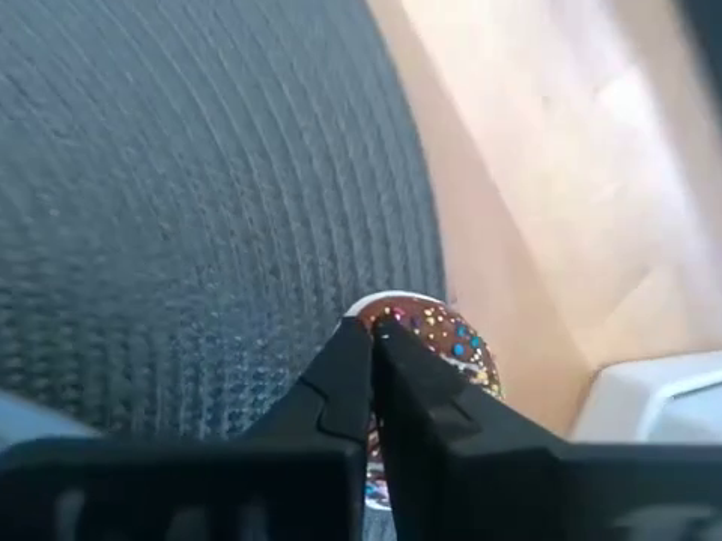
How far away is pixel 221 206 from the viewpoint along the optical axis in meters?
0.116

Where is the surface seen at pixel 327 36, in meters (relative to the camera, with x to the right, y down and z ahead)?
(-0.009, -0.061, 0.125)

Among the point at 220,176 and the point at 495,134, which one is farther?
the point at 495,134

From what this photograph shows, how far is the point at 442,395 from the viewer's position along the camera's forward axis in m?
0.071

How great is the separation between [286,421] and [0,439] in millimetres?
78

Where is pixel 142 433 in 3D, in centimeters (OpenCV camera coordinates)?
(-5.2, 3.9, 11.2)

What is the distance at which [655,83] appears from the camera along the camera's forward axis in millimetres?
175

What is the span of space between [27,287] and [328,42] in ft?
0.307

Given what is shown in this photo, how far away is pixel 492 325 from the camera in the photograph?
153 millimetres

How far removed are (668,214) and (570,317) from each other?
56 mm

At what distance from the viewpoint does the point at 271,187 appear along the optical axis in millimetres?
121

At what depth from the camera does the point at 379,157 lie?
0.134 meters

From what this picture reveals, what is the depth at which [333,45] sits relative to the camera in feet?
0.415

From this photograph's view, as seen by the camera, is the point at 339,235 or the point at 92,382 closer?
the point at 92,382

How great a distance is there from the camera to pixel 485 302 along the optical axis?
15.1 centimetres

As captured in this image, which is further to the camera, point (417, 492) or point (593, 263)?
point (593, 263)

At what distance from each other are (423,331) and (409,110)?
61mm
